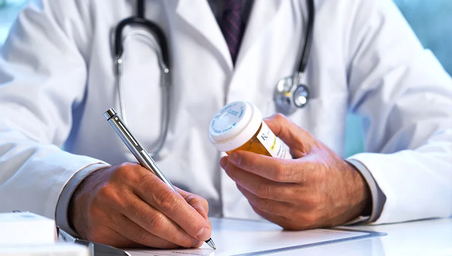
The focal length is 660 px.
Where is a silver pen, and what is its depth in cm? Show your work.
Pixel: (138, 150)
Edges: (106, 111), (215, 248)
Size in the image = √((215 - 106)² + (248 - 111)²) = 175 px
Physical size ≈ 12.8 cm
Distance from the camera = focal length · physical size / size in the image = 660 · 12.8 / 175 = 48.3 cm
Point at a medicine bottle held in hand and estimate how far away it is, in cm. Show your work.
Pixel: (244, 132)
Edges: (213, 117), (291, 156)
Size in the image = √((291 - 213)² + (156 - 117)²) = 87 px
Physical size ≈ 6.9 cm
Distance from the camera = focal length · physical size / size in the image = 660 · 6.9 / 87 = 52.3 cm
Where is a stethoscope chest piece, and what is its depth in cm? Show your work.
Pixel: (291, 94)
Edges: (282, 113), (301, 73)
Size in the image = √((301 - 282)² + (113 - 73)²) = 44 px
Physical size ≈ 5.1 cm
Distance from the camera = focal length · physical size / size in the image = 660 · 5.1 / 44 = 76.5 cm
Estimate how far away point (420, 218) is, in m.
0.652
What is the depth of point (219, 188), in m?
0.761
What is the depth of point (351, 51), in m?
0.837
